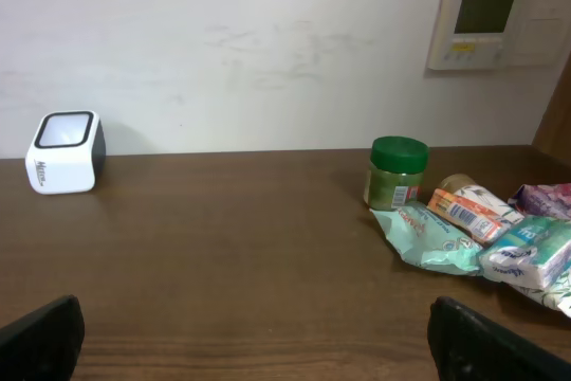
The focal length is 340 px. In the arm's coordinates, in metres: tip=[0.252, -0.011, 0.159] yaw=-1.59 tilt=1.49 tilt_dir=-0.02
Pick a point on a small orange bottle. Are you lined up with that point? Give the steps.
Small orange bottle: pixel (472, 207)
Going straight down, the gripper lands: below the picture
Error right in the picture ≈ 0.226 m
Error up in the picture ≈ 0.238 m
Picture right, in the arm's axes = (cos(yaw), sin(yaw)) = (cos(-1.59), sin(-1.59)) = (-0.019, -1.000)
Picture up, in the arm's axes = (-sin(yaw), cos(yaw)) = (1.000, -0.019)
Move = error right × picture right + error up × picture up = 0.226 × (-0.019, -1.000) + 0.238 × (1.000, -0.019) = (0.234, -0.231) m
Target = tip + move = (0.252, -0.011) + (0.234, -0.231) = (0.486, -0.242) m
Length of the move = √(0.234² + (-0.231)²) = 0.329 m
Lined up (within 0.02 m)? 0.329 ≥ 0.02, so no
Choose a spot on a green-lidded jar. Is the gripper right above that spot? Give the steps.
Green-lidded jar: pixel (397, 173)
Going straight down, the gripper lands: below the picture
Error right in the picture ≈ 0.168 m
Error up in the picture ≈ 0.301 m
Picture right, in the arm's axes = (cos(yaw), sin(yaw)) = (cos(-1.59), sin(-1.59)) = (-0.019, -1.000)
Picture up, in the arm's axes = (-sin(yaw), cos(yaw)) = (1.000, -0.019)
Move = error right × picture right + error up × picture up = 0.168 × (-0.019, -1.000) + 0.301 × (1.000, -0.019) = (0.298, -0.174) m
Target = tip + move = (0.252, -0.011) + (0.298, -0.174) = (0.550, -0.185) m
Length of the move = √(0.298² + (-0.174)²) = 0.345 m
Lined up (within 0.02 m)? 0.345 ≥ 0.02, so no
